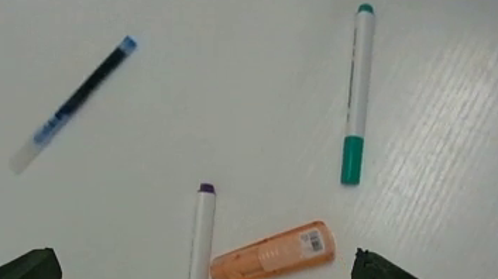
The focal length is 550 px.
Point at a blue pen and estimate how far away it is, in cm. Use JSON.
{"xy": [38, 143], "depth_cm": 44.4}
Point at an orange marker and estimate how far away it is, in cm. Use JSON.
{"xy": [301, 248], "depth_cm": 35.8}
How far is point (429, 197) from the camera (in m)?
0.348
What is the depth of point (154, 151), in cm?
41.2
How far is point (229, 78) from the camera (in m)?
0.402
